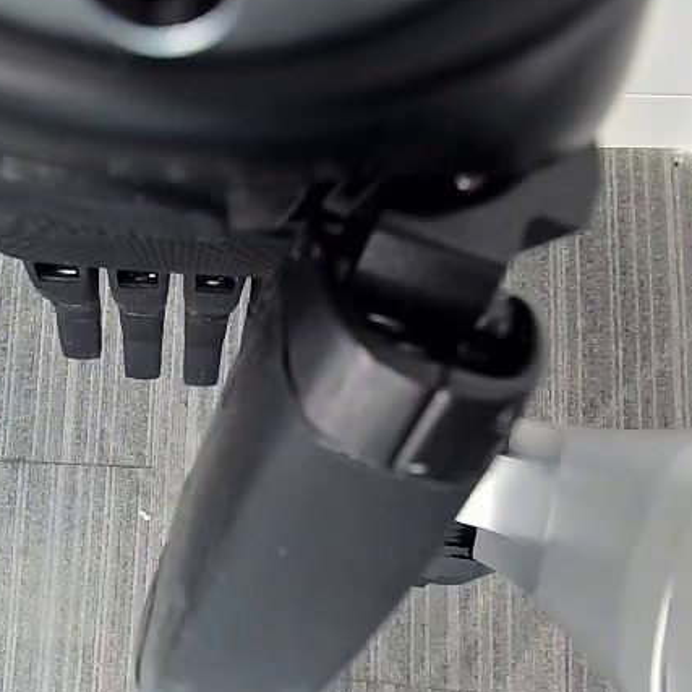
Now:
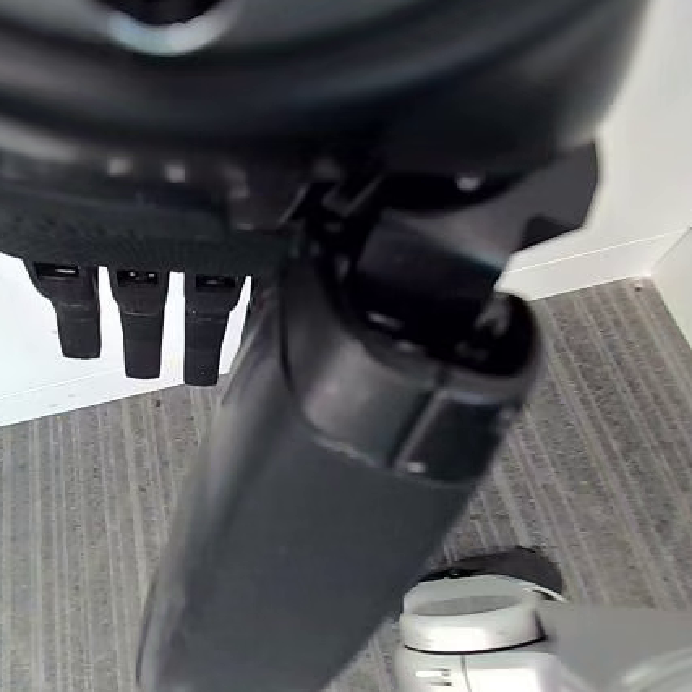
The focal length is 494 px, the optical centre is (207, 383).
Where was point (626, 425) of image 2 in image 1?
[600, 305]
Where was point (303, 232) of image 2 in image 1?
on the gripper
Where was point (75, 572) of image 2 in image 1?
[2, 339]
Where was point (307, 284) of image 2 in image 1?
on the gripper
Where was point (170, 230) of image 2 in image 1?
on the gripper
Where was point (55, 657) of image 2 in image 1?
out of view
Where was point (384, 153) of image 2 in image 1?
on the gripper
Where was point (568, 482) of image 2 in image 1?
hidden
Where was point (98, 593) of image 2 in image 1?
[23, 363]
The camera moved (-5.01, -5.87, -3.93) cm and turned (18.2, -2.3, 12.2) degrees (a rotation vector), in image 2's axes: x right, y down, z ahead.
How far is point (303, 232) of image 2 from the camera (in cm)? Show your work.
In image 1: it moves with the camera, so can't triangulate
Estimated depth ≈ 6.4 cm
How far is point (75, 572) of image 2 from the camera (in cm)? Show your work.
In image 1: (2, 339)
Lens distortion: small
Corrected for the turn = (2, 339) rotated by (-18.2, 2.3, -12.2) degrees = (30, 540)
Disparity in x = 30 - 75 = -45 px
Pixels from centre = 30 - 207 = -177 px
Depth = (focal length * move right - pixels from centre * move ahead) / disparity = (494 * (-5.01) - (-177) * (-3.93)) / (-45) = (-2474.94 - 695.61) / (-45) = -3170.55 / (-45) = 70.5 cm
